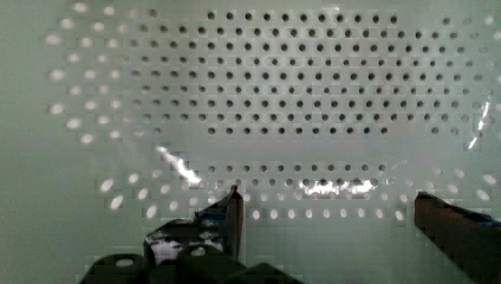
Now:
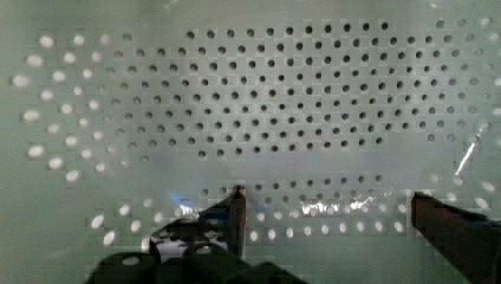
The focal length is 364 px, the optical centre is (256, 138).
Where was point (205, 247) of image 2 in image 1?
on the gripper
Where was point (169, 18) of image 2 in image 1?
out of view
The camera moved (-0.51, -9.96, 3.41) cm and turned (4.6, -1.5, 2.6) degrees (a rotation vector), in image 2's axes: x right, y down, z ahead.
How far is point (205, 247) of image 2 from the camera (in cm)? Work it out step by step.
Same point in image 1: it moves with the camera, so can't triangulate
Estimated depth: about 10.4 cm
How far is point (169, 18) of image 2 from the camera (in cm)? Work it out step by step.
Same point in image 1: out of view, so can't triangulate
Estimated depth: about 16.5 cm
